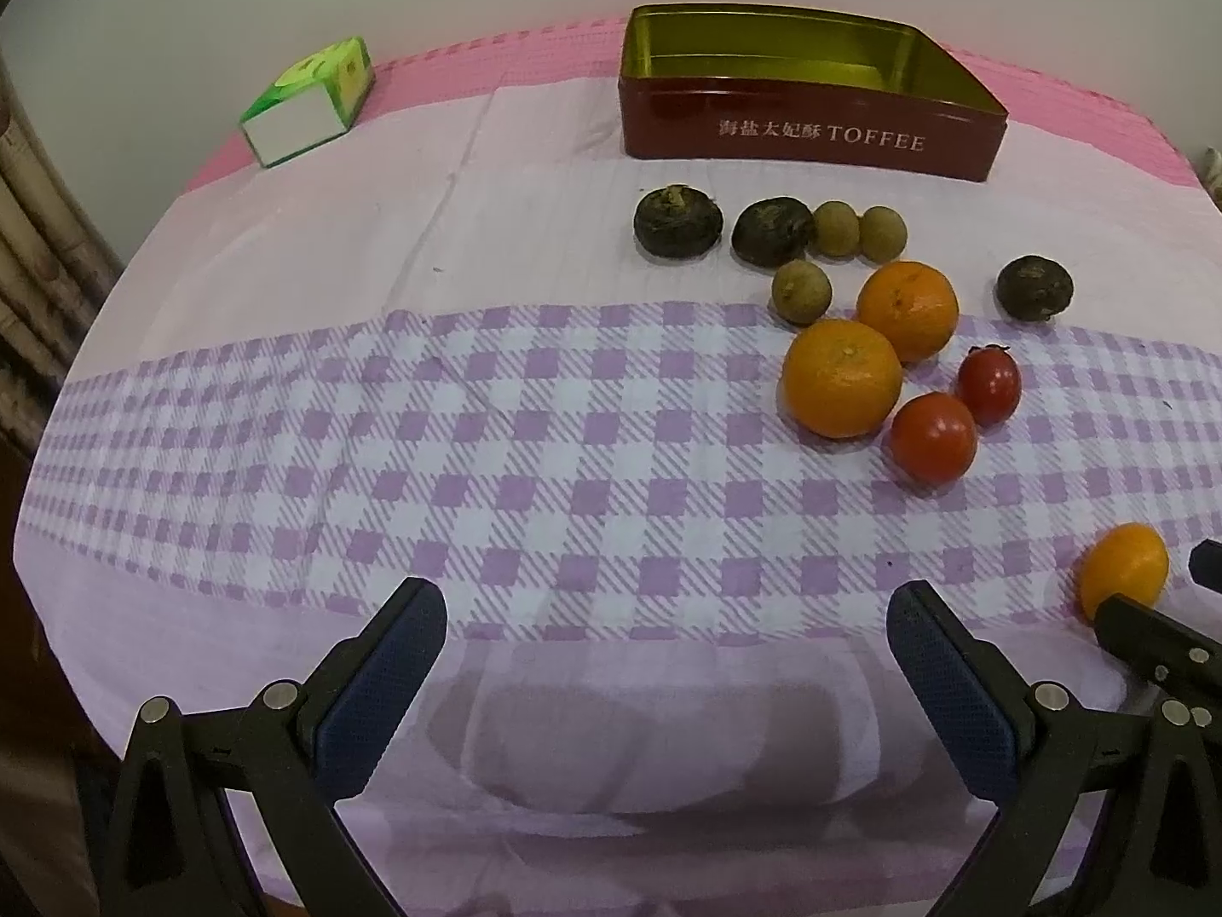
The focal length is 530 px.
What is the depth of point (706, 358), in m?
0.201
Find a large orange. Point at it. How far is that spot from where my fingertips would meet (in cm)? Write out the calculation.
Where the fingertips would meet: at (665, 564), depth ≈ 13.1 cm
Large orange: at (840, 372), depth ≈ 16.3 cm
Forward = object depth - fingertip depth = 16.3 - 13.1 = 3.2 cm
Right of the fingertips ≈ 5.6 cm
Down from the fingertips ≈ -5.2 cm
Total distance = sqrt(forward^2 + right^2 + down^2) = sqrt(3.2^2 + 5.6^2 + (-5.2)^2) = 8.3 cm
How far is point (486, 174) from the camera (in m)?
0.277
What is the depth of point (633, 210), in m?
0.250
